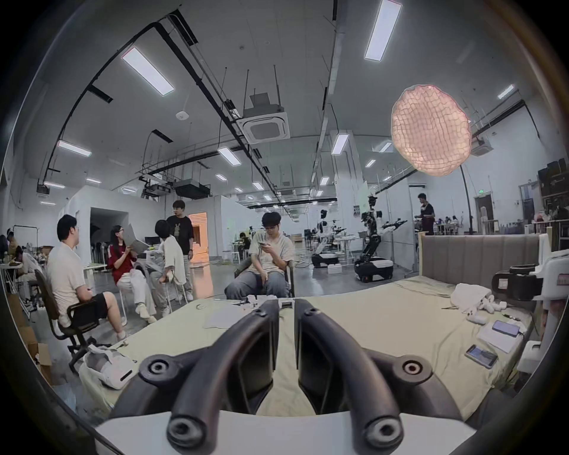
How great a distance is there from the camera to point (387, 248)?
11.851ft

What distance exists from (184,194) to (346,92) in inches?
293.95

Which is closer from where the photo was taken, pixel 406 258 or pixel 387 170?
pixel 406 258

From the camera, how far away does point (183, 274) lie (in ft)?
6.497

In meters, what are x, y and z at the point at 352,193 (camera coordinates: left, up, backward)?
(-2.580, 1.327, -6.041)

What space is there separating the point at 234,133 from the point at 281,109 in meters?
1.500

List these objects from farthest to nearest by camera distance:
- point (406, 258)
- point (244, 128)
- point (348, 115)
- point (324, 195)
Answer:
point (324, 195) → point (348, 115) → point (244, 128) → point (406, 258)

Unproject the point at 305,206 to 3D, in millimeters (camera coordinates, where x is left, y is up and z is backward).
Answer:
(-1028, 1025, -8141)

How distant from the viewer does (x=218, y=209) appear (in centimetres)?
719.7

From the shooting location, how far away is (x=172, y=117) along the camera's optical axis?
13.418 ft

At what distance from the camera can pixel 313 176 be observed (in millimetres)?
7857

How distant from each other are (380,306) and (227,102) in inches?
232.10

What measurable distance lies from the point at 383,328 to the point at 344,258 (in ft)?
13.475

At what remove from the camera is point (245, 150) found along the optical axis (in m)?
4.703

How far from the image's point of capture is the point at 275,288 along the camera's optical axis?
1364mm

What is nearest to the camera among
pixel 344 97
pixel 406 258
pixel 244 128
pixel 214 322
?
pixel 214 322

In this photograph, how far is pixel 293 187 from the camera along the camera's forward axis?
27.724 feet

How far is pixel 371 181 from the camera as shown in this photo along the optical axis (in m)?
7.654

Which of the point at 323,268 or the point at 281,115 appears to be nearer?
the point at 281,115

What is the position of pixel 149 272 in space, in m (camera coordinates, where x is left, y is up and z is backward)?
(1.765, -0.581, -1.676)

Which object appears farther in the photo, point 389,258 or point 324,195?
point 324,195

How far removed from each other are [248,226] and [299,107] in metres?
5.835

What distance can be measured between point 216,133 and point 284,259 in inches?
234.59
